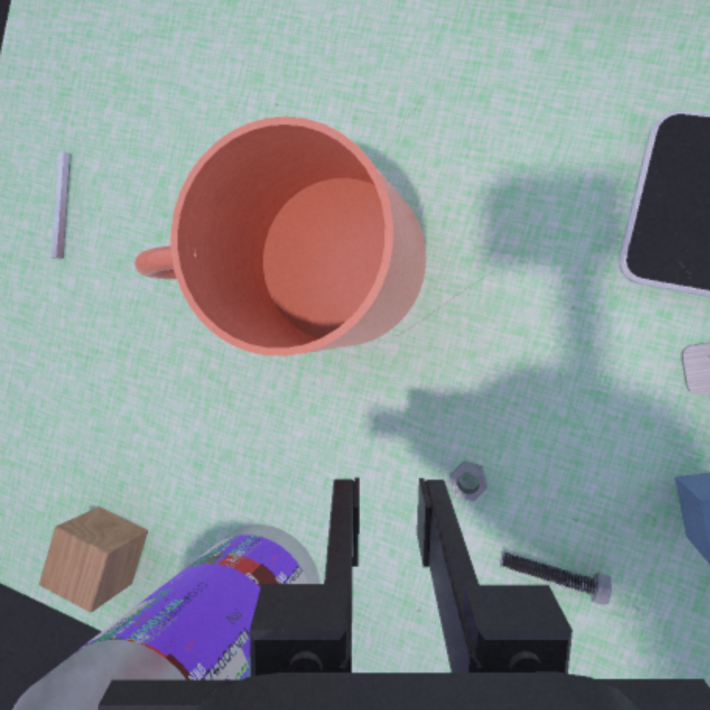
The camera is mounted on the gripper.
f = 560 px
<question>Estimate how far from the lens the mug located at (291, 242) is. Round it.</question>
<answer>29 cm</answer>
<question>By how much does the camera's distance to the surface at (548, 575) exceed its distance to the bottle located at (151, 646)? Round it.</question>
<answer>7 cm</answer>
<question>How far into the scene is the bolt located at (561, 576), counting from the camera? Round it.</question>
<answer>26 cm</answer>
